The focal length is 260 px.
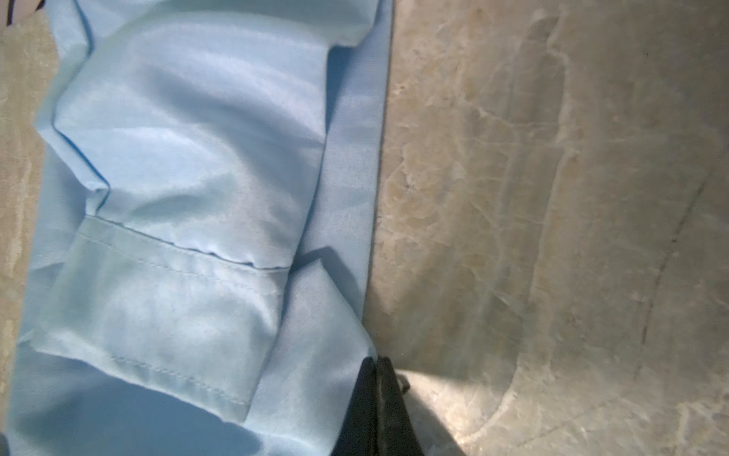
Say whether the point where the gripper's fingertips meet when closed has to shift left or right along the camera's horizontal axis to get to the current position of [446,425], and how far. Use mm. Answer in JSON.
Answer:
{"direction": "right", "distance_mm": 28}

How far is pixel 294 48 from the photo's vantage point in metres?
0.077

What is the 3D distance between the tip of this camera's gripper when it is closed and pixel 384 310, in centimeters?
2.1

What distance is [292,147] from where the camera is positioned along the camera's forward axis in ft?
0.289

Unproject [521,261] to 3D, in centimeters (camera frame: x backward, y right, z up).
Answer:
(-8.5, 4.9, -1.2)

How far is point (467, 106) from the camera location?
8.6 centimetres

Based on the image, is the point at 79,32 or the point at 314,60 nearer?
the point at 314,60

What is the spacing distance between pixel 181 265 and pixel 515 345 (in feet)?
0.383

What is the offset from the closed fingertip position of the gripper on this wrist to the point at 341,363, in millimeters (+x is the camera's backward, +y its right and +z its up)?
(-3, -11, 1)

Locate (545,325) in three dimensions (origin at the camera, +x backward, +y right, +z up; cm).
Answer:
(-8.5, 5.6, -3.1)

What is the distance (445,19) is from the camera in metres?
0.086

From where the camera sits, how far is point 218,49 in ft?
0.252

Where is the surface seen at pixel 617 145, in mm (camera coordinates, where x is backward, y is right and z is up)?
(-76, 72, 22)

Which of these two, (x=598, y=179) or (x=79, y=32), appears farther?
(x=79, y=32)

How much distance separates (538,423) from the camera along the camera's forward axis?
88 mm

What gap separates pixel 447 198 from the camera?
90 mm

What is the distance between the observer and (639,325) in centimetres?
7.8

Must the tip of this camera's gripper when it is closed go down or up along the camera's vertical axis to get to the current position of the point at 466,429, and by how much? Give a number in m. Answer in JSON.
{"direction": "down", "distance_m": 0.020}

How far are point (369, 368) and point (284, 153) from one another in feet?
0.240

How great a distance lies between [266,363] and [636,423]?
123mm

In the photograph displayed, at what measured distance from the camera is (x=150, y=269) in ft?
0.289

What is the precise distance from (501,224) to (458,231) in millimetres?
14

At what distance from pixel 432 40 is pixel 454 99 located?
20mm
